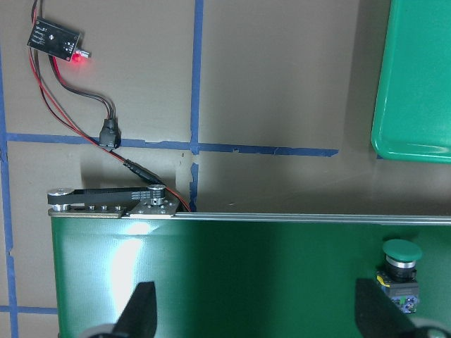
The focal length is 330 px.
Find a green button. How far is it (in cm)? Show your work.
Pixel: (402, 250)
Edge pixels: (383, 250), (421, 250)
Apparent span = 421 − 383 = 38 px
Actual span ≈ 4.1 cm
Depth = focal length × actual span ÷ apparent span = 330 × 4.1 ÷ 38 = 35.6 cm
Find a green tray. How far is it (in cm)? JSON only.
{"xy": [412, 114], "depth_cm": 41.7}
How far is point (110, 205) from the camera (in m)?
0.372
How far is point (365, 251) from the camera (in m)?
0.365
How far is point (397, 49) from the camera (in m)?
0.402
